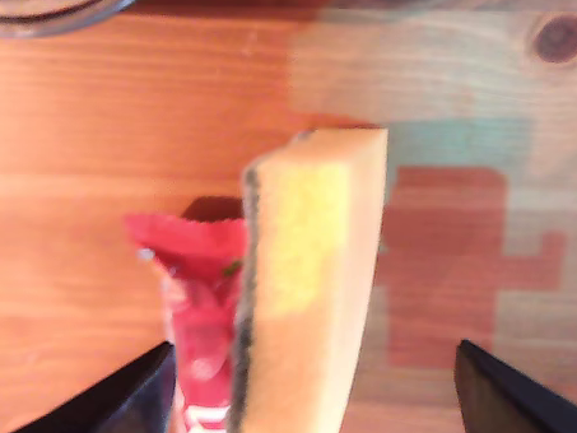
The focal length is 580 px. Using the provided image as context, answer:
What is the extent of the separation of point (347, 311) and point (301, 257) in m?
0.02

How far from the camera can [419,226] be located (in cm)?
17.2

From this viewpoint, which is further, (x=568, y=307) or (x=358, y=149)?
(x=568, y=307)

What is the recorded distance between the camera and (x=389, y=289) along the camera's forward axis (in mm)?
178

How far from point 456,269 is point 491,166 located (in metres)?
0.03

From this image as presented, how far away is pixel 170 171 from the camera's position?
0.17 metres

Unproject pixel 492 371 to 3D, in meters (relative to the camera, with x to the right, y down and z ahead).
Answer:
(0.040, 0.031, 0.112)

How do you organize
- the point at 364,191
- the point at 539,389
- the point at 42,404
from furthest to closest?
the point at 42,404, the point at 364,191, the point at 539,389

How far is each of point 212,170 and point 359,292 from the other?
0.202ft

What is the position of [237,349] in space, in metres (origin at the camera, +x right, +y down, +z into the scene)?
(-0.012, 0.031, 0.136)

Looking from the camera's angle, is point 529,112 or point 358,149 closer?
point 358,149

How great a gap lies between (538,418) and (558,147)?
9.4 cm

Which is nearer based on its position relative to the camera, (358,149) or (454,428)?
(358,149)

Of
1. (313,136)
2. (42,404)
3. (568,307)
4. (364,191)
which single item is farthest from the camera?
(42,404)

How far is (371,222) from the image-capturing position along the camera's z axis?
14.2 centimetres

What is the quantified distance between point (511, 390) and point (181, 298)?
9.4cm

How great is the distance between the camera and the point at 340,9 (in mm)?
158

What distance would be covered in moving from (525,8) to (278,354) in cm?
11.1

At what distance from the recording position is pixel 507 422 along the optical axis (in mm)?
102

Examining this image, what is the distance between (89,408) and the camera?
9.8 centimetres

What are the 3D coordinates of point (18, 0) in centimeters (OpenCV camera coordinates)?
(-4.6, -3.7, 10.3)

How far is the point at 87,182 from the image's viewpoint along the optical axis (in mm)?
178

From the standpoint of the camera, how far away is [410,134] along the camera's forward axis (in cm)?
16.5
